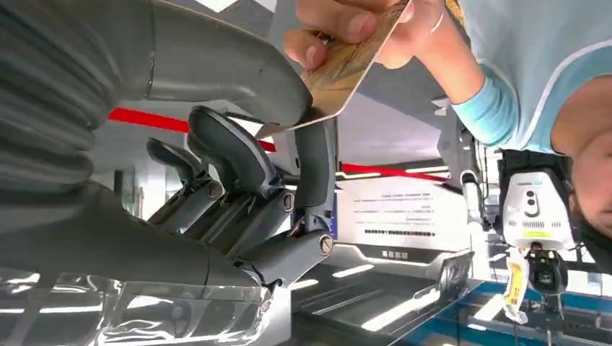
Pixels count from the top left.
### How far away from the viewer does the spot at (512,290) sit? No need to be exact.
Roughly 1.5 m.

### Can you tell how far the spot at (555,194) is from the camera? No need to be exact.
Roughly 1.4 m.

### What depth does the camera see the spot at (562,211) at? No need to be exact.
Roughly 1.4 m.

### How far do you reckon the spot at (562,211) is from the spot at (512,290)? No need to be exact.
Roughly 0.4 m.

